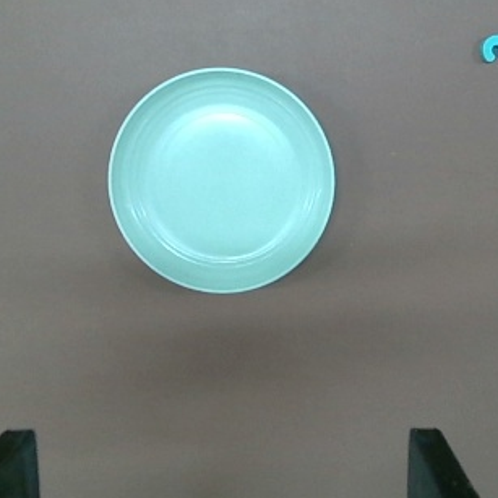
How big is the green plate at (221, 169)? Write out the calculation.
True span ≈ 19.6 cm
Edge pixels: (221, 68), (221, 292)
Span in pixels = 292 - 68 = 224 px
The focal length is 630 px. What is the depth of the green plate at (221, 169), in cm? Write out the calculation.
Depth = focal length × true span / span in pixels = 630 × 19.6 / 224 = 55.1 cm
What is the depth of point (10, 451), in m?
0.136
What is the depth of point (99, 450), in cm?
61.0
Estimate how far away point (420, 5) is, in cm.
55.2
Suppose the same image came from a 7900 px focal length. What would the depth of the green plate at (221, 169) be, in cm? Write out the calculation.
Depth = focal length × true span / span in pixels = 7900 × 19.6 / 224 = 691.2 cm
